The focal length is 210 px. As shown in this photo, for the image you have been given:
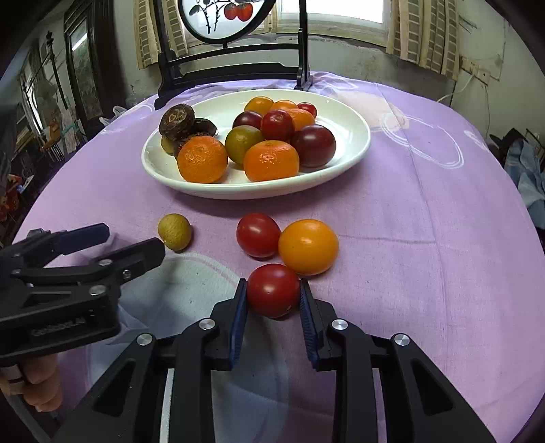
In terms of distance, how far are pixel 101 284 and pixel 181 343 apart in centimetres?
4.2

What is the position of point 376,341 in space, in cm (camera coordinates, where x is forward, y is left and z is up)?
(6.9, -4.3, -4.9)

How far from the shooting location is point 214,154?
0.527ft

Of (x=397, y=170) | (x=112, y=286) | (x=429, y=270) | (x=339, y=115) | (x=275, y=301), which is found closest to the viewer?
(x=112, y=286)

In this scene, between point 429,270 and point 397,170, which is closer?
point 429,270

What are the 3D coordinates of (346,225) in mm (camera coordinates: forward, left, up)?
(155, -57, -3)

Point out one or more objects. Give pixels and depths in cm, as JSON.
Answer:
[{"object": "orange tomato", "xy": [308, 247], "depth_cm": 11.3}, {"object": "small yellow-green fruit", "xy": [174, 232], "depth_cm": 13.6}, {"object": "green tomato", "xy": [242, 144], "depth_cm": 17.0}, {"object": "worktop", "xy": [426, 238], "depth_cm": 14.1}, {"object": "red cherry tomato", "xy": [273, 290], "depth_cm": 10.3}]

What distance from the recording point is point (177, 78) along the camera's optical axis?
1.347 ft

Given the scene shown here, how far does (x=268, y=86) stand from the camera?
0.383 m

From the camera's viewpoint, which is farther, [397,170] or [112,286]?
[397,170]

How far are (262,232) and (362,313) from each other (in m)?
0.081

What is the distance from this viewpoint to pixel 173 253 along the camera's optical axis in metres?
0.147

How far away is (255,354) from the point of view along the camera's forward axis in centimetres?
10.2

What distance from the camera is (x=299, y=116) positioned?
0.621 feet

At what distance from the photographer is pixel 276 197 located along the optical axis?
176 millimetres

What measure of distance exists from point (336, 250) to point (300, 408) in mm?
96

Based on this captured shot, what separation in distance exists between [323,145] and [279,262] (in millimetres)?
101

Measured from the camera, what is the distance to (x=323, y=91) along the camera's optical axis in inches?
14.12
